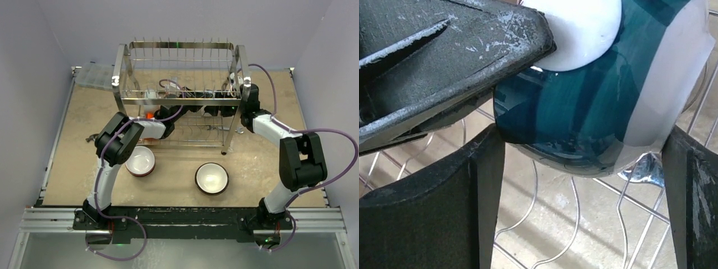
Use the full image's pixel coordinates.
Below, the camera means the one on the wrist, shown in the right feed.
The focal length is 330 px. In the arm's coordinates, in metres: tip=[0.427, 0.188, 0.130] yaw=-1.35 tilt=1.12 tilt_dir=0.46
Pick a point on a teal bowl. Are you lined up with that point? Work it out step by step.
Teal bowl: pixel (602, 107)
Spot straight below the gripper: (585, 130)
Gap right in the image ≈ 0.024 m
Gap up in the image ≈ 0.005 m
Image right, in the arm's axes = (cos(yaw), sin(yaw)) = (cos(-1.35), sin(-1.35)) = (0.219, -0.976)
Image up, in the arm's axes = (-sin(yaw), cos(yaw)) = (0.976, 0.219)
Move = gap right × image right + gap up × image up = 0.024 × (0.219, -0.976) + 0.005 × (0.976, 0.219) = (0.010, -0.022) m
New position = tip + move = (0.427, 0.188) + (0.010, -0.022) = (0.437, 0.166) m
Length of the move = √(0.010² + (-0.022)²) = 0.024 m
Lined up (within 0.02 m)? 0.024 ≥ 0.02, so no
